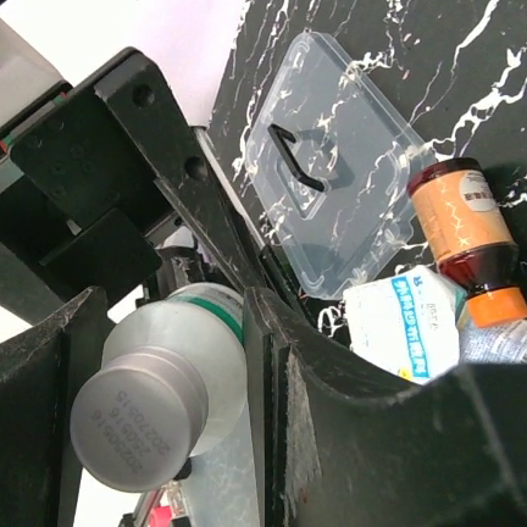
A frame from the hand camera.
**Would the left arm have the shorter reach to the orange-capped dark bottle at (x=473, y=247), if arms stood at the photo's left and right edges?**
no

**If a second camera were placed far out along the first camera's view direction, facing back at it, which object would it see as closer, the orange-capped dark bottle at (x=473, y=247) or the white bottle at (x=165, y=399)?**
the orange-capped dark bottle

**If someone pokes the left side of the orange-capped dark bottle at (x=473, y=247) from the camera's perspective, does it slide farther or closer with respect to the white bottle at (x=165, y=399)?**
farther

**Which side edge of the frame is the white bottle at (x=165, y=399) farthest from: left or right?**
right

